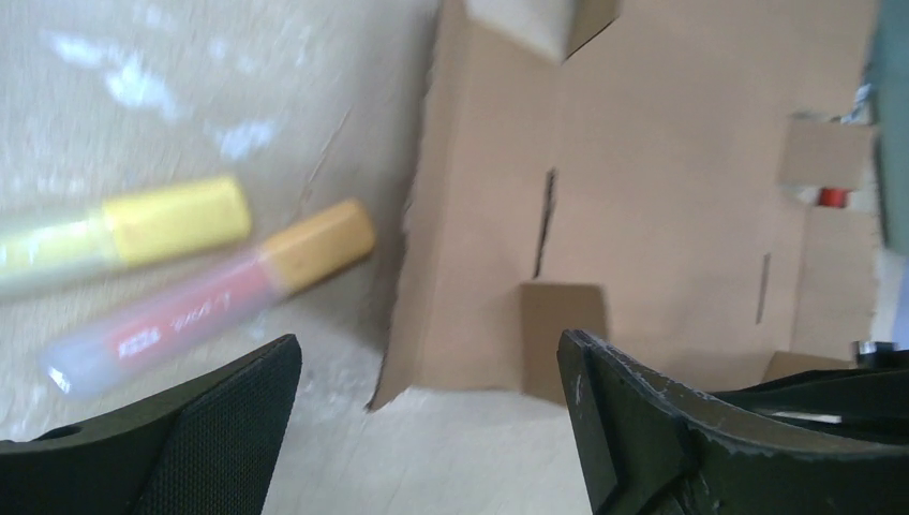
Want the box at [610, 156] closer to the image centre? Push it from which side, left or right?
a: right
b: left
a: right
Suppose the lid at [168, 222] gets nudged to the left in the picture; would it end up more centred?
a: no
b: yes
a: no
